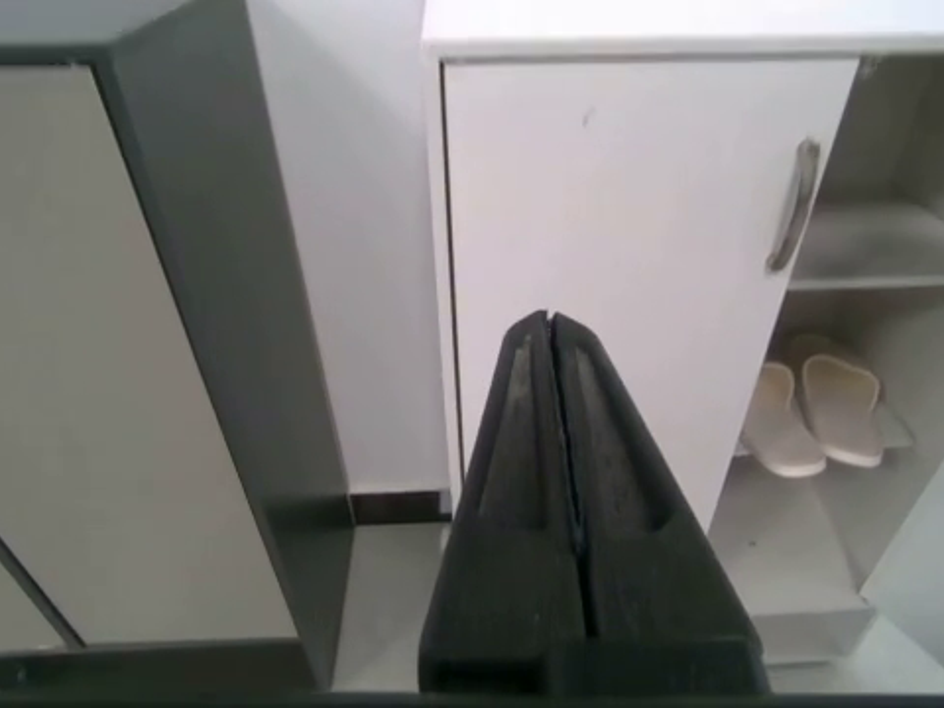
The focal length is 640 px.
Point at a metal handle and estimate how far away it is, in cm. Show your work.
Position in the image: (807, 150)
Opposite edges: (780, 270), (815, 141)
Size in pixels = √((815 - 780)² + (270 - 141)²) = 134 px
Physical size ≈ 9.4 cm
Depth = focal length × physical size / size in pixels = 640 × 9.4 / 134 = 44.9 cm
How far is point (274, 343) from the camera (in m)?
0.662
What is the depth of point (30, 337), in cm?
47.5
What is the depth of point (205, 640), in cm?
74.8
